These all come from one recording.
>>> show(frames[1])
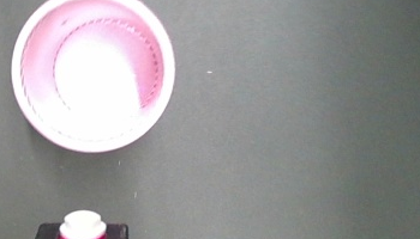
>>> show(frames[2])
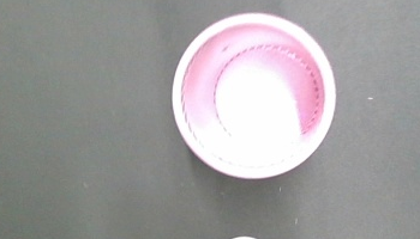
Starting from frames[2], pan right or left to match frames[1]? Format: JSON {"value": "right"}
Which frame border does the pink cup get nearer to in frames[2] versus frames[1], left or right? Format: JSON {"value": "right"}
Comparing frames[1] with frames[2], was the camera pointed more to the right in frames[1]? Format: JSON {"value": "yes"}
